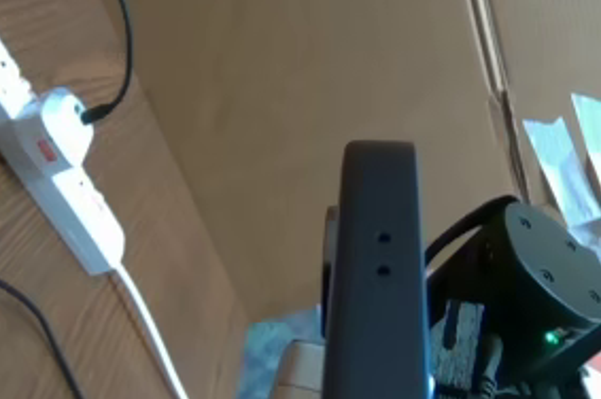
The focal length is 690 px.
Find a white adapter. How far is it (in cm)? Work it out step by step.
Position in the image: (35, 126)
Endpoints: (15, 169), (82, 121)
Size in the image = sqrt((82 - 15)^2 + (169 - 121)^2) = 82 px
Real size ≈ 6.2 cm
Depth = focal length * real size / size in the image = 690 * 6.2 / 82 = 52.2 cm
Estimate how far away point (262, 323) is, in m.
1.074
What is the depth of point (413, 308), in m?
0.085
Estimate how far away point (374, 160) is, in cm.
11.1
